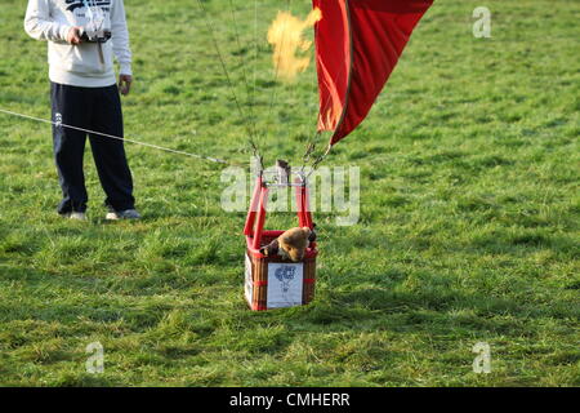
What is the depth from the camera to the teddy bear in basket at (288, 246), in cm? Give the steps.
Edge pixels: (266, 256), (308, 227)
Physical size across the view ≈ 30.4 cm
Apparent size = sqrt((308 - 266)^2 + (256 - 227)^2) = 51 px
Focal length ≈ 1800 px
Distance = focal length * physical size / apparent size = 1800 * 30.4 / 51 = 1072.9 cm
